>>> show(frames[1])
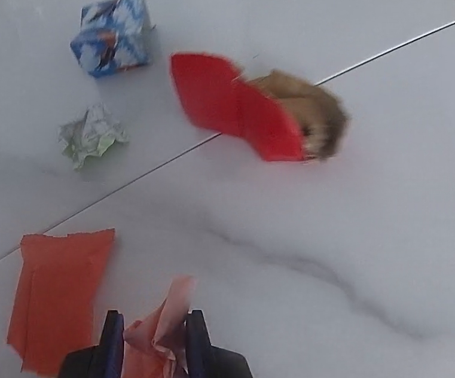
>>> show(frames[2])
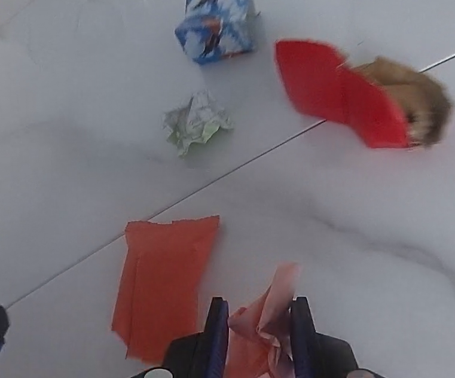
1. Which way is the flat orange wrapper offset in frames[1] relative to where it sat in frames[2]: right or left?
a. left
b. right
a.
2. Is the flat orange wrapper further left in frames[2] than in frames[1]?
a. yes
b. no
b.
